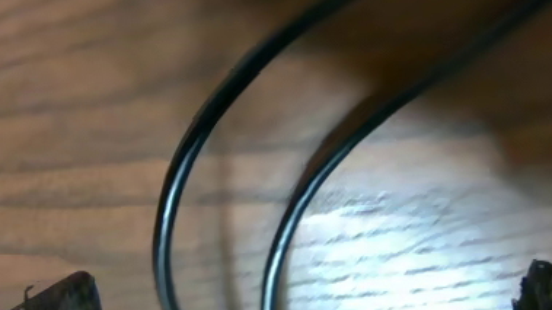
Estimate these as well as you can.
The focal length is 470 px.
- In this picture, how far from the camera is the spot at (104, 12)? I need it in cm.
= 13.5
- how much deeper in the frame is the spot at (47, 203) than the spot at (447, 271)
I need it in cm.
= 3.1
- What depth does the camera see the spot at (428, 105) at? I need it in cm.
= 11.7
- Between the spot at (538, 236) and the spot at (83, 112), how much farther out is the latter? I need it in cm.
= 2.7
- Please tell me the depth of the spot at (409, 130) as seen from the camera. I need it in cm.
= 12.0
